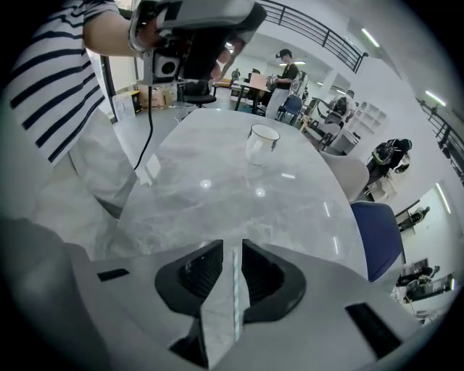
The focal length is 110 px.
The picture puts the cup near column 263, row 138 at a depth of 22.6 centimeters.
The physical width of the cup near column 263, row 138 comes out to 6.6 centimeters.
